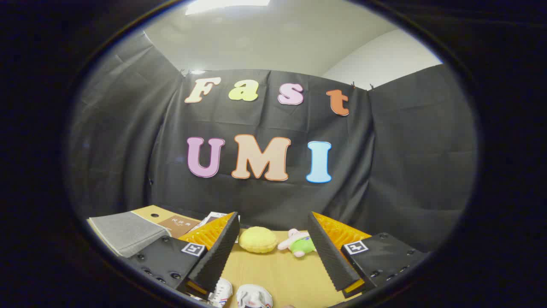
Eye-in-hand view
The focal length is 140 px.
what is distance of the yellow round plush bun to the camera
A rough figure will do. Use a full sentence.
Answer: The camera depth at the yellow round plush bun is 47 cm.
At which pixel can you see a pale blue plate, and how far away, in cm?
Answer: The camera can't see the pale blue plate from here.
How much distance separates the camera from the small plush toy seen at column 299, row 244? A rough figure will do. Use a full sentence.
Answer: The distance from the camera to the small plush toy seen at column 299, row 244 comes out to 45 cm.
